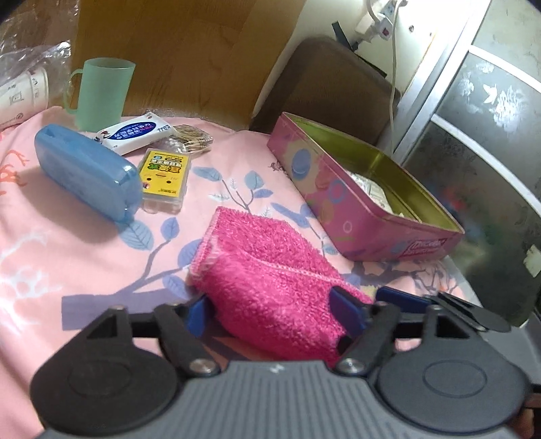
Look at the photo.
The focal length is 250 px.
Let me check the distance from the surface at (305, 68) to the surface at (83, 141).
In the real scene, the surface at (305, 68) and the surface at (83, 141) are separated by 424 millimeters, point to point.
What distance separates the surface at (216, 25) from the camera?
In camera coordinates, the surface at (216, 25) has a depth of 302 millimeters.
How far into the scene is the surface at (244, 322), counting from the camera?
In camera coordinates, the surface at (244, 322) has a depth of 129 millimeters.
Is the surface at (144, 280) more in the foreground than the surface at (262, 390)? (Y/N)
N
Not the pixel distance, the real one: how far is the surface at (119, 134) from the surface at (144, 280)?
Straight-line distance, the surface at (119, 134) to the surface at (144, 280): 203 millimeters.
